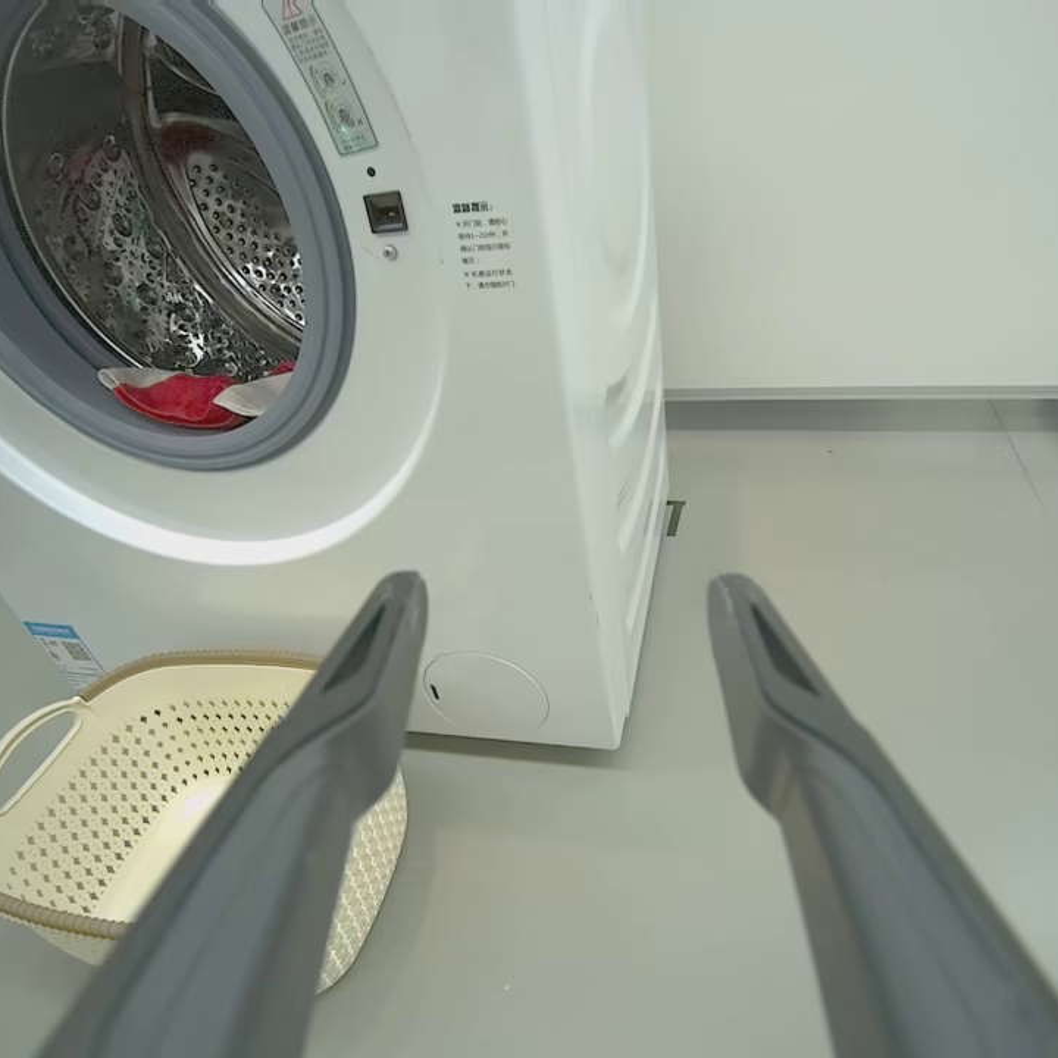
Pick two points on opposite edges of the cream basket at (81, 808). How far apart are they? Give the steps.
True size ≈ 25.7 cm
Opposite edges: (3, 915), (197, 653)
Size in the image = √((197 − 3)² + (915 − 653)²) = 326 px
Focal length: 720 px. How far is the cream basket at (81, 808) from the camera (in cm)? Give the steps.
Depth = focal length × true size ÷ size in the image = 720 × 25.7 ÷ 326 = 56.8 cm
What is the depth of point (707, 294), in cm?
103.3
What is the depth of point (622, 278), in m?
0.613
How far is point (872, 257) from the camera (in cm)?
94.6
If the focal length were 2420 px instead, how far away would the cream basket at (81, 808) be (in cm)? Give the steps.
Depth = focal length × true size ÷ size in the image = 2420 × 25.7 ÷ 326 = 190.8 cm
